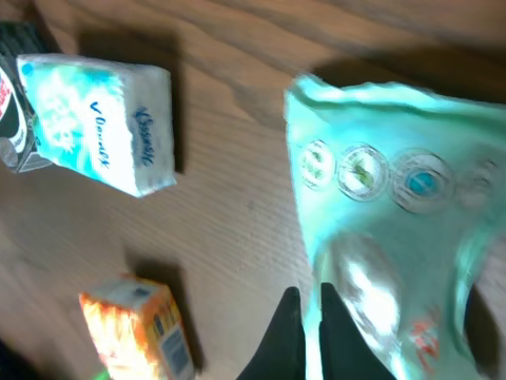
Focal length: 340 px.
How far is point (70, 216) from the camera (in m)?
0.233
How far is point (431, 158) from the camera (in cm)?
9.3
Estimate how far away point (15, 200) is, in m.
0.267
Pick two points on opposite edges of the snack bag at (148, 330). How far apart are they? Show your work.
Physical size ≈ 5.2 cm
Edges: (96, 348), (181, 319)
Size in the image = √((181 − 96)² + (348 − 319)²) = 90 px
